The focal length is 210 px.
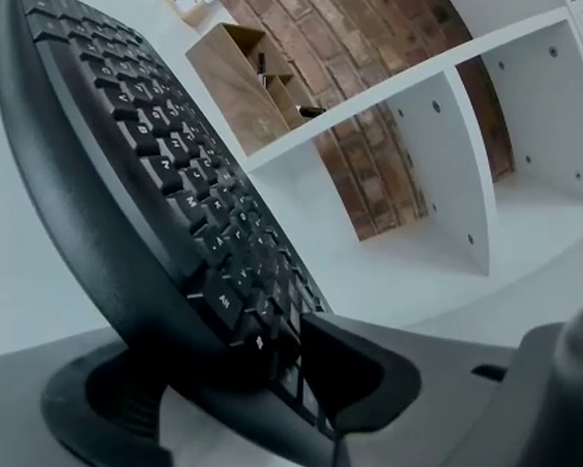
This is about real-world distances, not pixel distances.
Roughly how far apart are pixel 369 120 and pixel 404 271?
12.82 inches

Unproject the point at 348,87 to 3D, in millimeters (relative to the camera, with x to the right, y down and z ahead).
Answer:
(143, -319, 419)

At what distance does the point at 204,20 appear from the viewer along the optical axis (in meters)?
0.290

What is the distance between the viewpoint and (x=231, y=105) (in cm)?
24.7

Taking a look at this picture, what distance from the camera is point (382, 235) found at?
0.469 metres

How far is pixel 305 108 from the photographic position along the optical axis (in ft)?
0.959

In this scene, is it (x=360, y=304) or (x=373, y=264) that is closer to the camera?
(x=360, y=304)

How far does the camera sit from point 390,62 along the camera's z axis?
0.381m

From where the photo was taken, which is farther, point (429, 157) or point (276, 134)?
point (429, 157)

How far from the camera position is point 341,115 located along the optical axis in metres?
0.189

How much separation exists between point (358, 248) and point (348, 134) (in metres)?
0.255

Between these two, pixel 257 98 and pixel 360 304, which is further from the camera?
pixel 360 304

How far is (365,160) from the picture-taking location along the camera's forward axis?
1.595 ft

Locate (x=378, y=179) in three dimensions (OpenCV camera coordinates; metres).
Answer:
(0.212, -0.125, 0.503)

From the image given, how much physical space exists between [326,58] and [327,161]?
0.239 m

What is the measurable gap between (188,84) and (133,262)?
0.263 meters

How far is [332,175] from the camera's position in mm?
513

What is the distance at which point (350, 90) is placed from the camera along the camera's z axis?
421mm

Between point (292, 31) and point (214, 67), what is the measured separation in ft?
0.970

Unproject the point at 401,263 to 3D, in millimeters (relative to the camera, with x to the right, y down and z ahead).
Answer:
(194, 53, 368)

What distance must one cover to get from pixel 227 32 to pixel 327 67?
0.281 m
